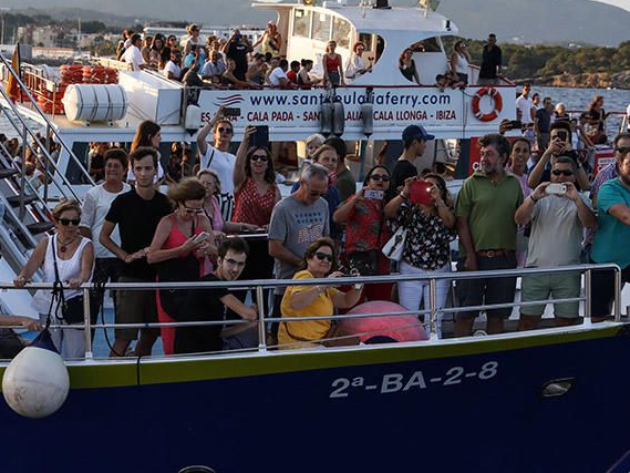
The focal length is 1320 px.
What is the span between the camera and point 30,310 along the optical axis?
10893 millimetres

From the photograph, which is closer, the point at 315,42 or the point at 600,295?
the point at 600,295

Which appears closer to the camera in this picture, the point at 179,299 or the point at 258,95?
the point at 179,299

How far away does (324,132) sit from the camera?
22955 mm

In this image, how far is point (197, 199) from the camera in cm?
913

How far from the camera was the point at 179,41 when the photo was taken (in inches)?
1142

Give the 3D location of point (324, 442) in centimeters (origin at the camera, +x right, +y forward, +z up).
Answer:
(7, 956, -148)

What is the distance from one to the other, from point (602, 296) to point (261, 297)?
2.98 metres

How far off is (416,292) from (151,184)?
7.32 feet

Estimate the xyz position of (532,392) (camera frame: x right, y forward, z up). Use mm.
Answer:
(1617, 10003, -1165)

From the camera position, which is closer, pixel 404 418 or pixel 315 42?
pixel 404 418

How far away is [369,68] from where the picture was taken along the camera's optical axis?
80.9ft

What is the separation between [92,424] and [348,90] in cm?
1479

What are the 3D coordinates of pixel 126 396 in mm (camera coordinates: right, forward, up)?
(-1298, 9076, -1101)

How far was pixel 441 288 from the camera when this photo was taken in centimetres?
1046

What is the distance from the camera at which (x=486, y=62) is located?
25535 millimetres

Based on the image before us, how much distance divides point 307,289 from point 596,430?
2785 millimetres

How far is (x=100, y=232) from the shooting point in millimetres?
9564

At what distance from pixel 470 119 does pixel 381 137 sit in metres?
1.95

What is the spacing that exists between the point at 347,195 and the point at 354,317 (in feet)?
8.74

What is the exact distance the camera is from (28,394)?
852 centimetres
